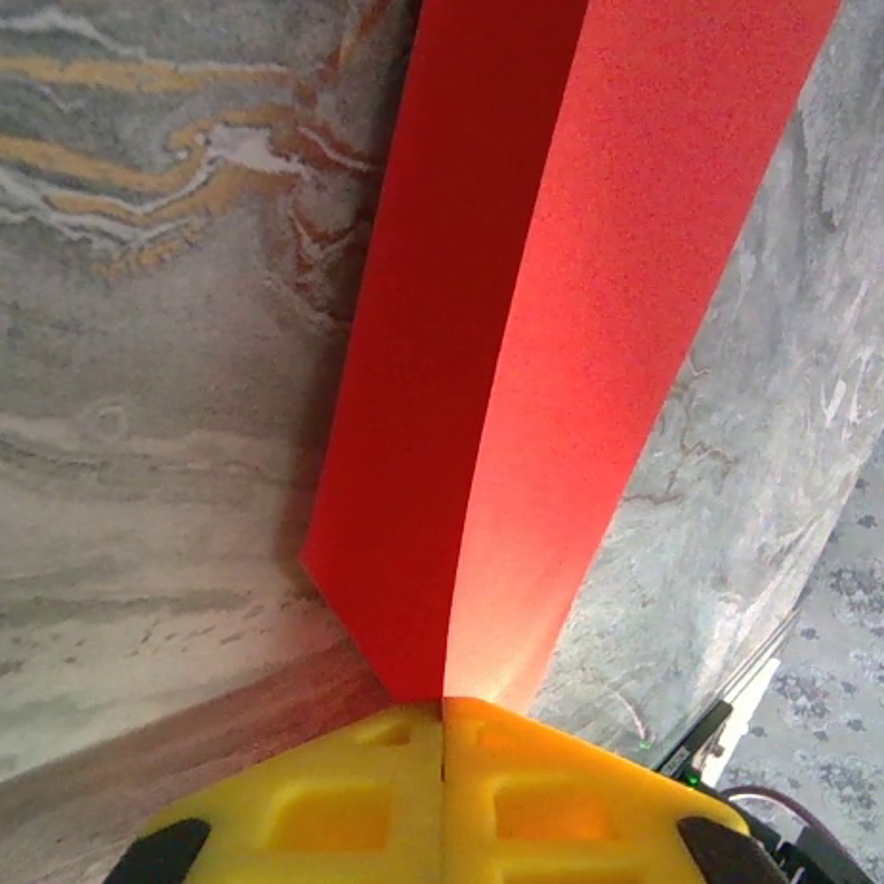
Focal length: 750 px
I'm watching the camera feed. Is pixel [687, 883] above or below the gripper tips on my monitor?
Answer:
below
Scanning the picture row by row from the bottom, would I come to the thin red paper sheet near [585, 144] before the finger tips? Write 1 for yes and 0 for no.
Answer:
0
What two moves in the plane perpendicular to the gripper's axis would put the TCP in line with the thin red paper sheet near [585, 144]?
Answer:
right: 15 mm, then up: 68 mm
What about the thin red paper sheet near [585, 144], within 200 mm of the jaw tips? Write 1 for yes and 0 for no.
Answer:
1
